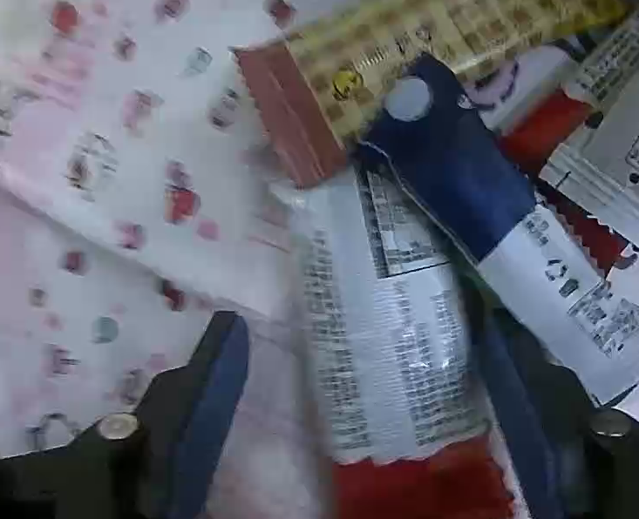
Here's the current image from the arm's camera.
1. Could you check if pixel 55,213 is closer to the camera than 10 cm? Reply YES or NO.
NO
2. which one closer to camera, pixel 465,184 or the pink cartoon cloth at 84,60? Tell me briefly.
Pixel 465,184.
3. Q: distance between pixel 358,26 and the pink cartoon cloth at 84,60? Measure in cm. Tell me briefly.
Roughly 9.4 cm.
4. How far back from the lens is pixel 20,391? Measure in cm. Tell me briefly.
It's roughly 16.1 cm from the lens.
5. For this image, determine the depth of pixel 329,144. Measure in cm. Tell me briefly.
11.2 cm or so.
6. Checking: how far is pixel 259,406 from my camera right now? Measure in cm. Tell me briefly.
The depth is 13.6 cm.
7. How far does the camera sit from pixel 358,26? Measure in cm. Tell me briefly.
About 11.0 cm.
